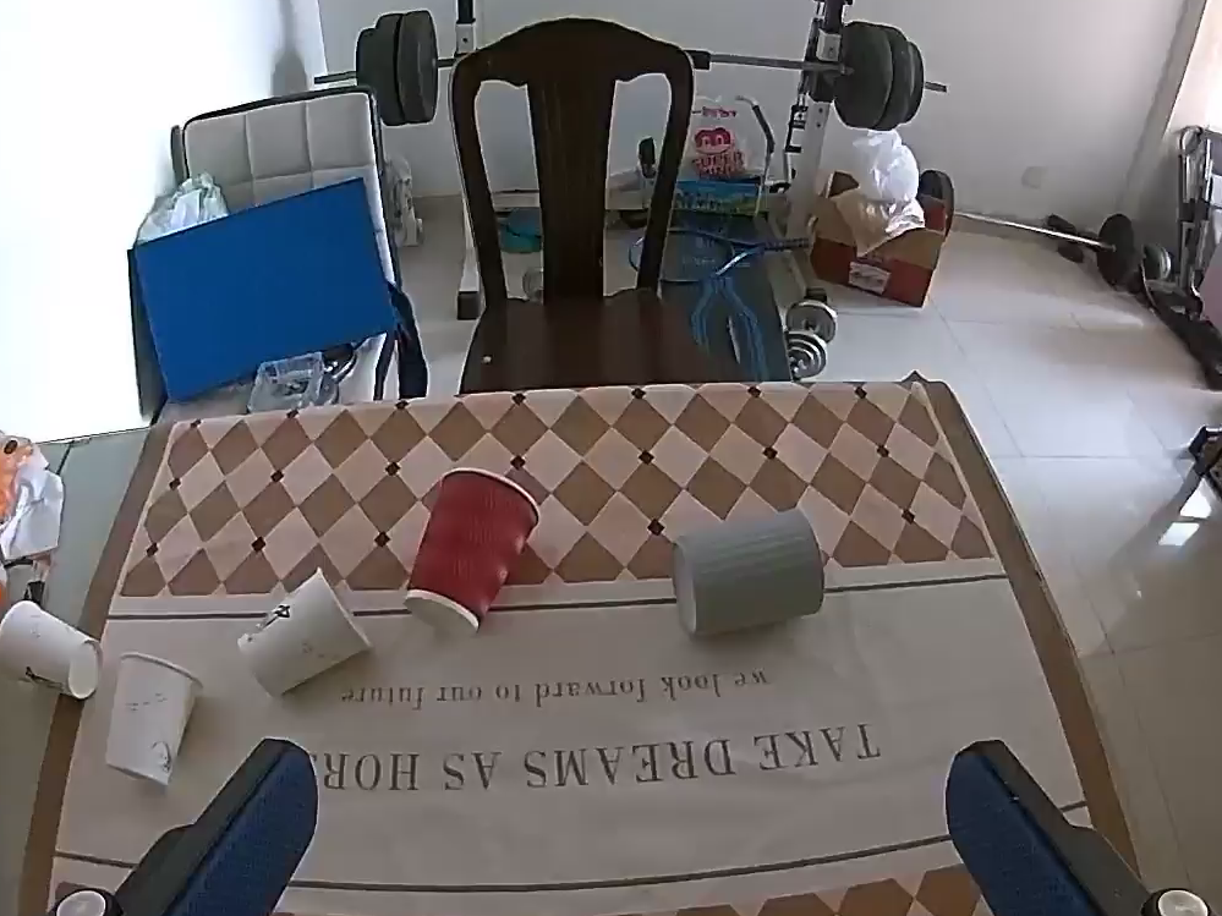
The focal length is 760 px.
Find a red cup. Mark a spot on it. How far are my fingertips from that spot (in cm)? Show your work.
Where the fingertips would meet: pixel (636, 739), depth ≈ 12.9 cm
Red cup: pixel (473, 547), depth ≈ 56.7 cm
Ahead = object depth - fingertip depth = 56.7 - 12.9 = 43.8 cm
Right of the fingertips ≈ -12.0 cm
Down from the fingertips ≈ -2.4 cm
Straight-line distance = √(ahead² + right² + down²) = √(43.8² + (-12.0)² + (-2.4)²) = 45.5 cm
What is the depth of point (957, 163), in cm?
236.7
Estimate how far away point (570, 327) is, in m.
1.40
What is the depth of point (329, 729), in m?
0.54
